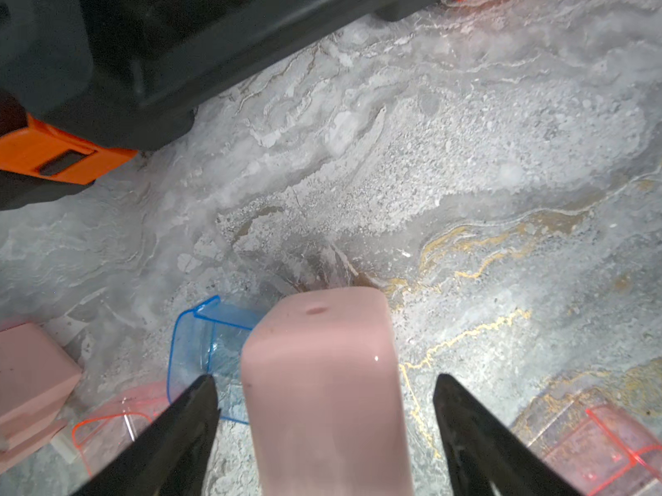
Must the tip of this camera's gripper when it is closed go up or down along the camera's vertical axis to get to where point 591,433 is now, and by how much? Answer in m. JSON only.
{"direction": "down", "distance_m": 0.045}

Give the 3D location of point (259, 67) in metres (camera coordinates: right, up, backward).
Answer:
(-0.033, 0.079, -0.124)

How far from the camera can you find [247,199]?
0.164m

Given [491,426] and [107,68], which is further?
[107,68]

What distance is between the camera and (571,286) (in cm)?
14.5

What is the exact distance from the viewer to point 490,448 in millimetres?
66

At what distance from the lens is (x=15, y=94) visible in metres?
0.098

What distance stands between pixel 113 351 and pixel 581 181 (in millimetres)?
295

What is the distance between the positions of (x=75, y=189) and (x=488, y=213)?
24.0 centimetres

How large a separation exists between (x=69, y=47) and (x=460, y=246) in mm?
185

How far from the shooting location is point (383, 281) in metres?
0.159

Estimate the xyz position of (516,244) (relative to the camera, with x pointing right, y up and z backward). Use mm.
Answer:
(96, 2, -147)

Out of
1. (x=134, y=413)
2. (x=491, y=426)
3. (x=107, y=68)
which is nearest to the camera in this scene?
(x=491, y=426)

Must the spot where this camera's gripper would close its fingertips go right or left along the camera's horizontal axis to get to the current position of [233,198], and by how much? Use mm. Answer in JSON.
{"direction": "left", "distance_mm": 58}

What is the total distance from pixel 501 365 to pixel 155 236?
8.53 inches

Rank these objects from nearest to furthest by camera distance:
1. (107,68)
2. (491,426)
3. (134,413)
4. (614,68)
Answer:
(491,426), (107,68), (614,68), (134,413)

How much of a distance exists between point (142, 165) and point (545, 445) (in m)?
0.279

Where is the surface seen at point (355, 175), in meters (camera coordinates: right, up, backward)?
(0.013, 0.038, -0.154)

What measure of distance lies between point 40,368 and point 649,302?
13.67 inches

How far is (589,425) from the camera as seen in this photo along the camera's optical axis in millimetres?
152

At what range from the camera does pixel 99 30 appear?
101 millimetres

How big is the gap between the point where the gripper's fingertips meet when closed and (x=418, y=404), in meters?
0.092

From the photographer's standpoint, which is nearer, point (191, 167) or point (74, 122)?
point (74, 122)

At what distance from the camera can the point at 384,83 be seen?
14.6 cm

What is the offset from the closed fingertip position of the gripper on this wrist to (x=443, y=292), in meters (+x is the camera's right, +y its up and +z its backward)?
(0.063, 0.023, -0.057)

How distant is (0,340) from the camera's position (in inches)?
6.76

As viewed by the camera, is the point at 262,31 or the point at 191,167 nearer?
the point at 262,31
